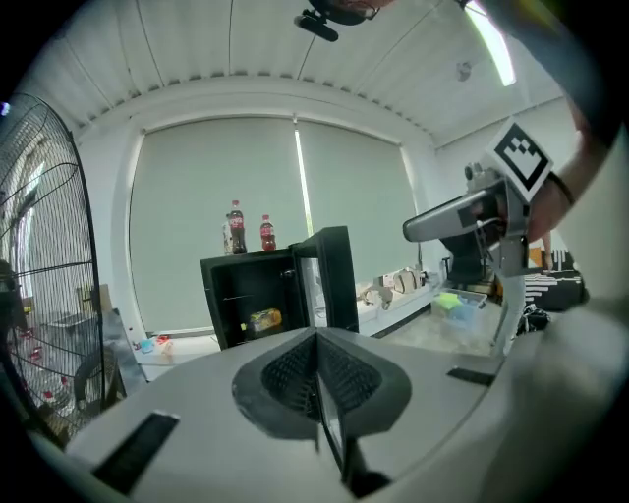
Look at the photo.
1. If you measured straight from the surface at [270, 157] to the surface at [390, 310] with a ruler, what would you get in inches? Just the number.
78.8
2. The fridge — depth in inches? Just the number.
26.6
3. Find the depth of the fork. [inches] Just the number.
no fork in view
